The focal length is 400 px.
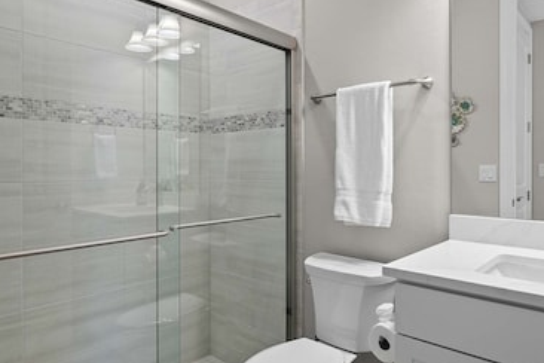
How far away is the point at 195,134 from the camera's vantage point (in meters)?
1.78

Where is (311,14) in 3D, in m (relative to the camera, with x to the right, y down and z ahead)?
(0.21, -0.84, 1.98)

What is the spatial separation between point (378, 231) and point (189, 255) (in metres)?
0.83

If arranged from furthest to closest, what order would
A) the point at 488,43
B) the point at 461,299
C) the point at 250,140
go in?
the point at 250,140 > the point at 488,43 > the point at 461,299

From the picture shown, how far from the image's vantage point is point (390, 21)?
166cm

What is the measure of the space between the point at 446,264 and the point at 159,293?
1.14 metres

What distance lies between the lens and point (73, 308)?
5.49 feet

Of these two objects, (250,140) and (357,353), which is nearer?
(357,353)

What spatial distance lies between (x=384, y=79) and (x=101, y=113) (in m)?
1.14

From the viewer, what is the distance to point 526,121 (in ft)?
4.29

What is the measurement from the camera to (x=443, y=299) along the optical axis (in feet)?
3.28

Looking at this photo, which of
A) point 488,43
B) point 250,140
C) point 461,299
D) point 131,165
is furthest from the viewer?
point 250,140

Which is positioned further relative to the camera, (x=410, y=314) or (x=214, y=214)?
(x=214, y=214)

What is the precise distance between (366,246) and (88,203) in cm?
113

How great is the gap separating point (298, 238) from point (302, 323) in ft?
1.43

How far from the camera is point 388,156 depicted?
5.29ft

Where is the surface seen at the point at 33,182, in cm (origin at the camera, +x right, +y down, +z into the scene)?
(-81, 0, 150)

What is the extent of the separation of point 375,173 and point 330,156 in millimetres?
330

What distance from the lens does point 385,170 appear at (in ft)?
5.28

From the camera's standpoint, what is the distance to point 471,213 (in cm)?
144

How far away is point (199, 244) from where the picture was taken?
6.03 feet

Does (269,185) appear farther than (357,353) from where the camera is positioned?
Yes

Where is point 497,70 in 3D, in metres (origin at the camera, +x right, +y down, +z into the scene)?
(0.82, -0.40, 1.36)
